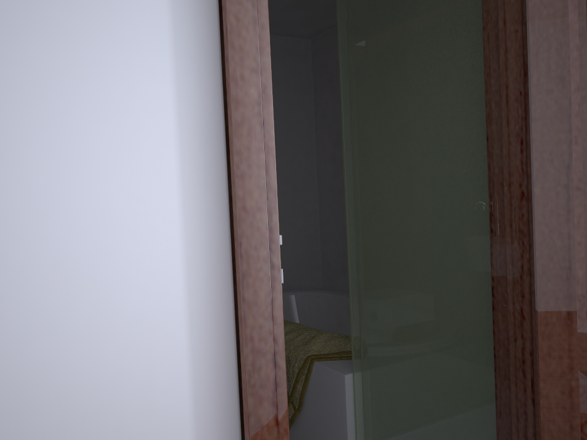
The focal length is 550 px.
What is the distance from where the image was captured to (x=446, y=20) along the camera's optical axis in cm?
169

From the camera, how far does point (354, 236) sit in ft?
7.10

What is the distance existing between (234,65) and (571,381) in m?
1.03

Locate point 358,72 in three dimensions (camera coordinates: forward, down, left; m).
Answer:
(2.08, -0.55, -0.24)

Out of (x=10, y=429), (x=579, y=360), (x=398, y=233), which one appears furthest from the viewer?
(x=398, y=233)

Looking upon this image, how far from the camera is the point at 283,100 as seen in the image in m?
4.04

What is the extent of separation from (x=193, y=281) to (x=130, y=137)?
259 millimetres

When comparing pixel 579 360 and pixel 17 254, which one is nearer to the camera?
pixel 17 254

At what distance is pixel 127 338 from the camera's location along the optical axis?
2.90 ft

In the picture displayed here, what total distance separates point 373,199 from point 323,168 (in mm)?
2077

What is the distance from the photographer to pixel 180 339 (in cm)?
93

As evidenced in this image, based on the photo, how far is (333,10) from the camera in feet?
11.5

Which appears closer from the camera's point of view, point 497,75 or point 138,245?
point 138,245

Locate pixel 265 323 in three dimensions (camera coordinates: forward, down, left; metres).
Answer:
(0.95, 0.18, 0.05)

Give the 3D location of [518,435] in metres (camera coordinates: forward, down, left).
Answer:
(1.40, 0.54, -0.57)

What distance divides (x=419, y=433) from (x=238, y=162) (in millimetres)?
1403

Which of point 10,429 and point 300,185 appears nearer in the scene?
point 10,429

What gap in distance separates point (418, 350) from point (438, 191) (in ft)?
1.81

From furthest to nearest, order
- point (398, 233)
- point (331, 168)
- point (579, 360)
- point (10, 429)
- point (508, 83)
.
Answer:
point (331, 168) > point (398, 233) > point (508, 83) > point (579, 360) > point (10, 429)

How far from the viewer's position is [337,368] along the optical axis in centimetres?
227

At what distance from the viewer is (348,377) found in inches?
86.1

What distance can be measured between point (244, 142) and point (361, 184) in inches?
48.6

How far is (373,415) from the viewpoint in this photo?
214 cm
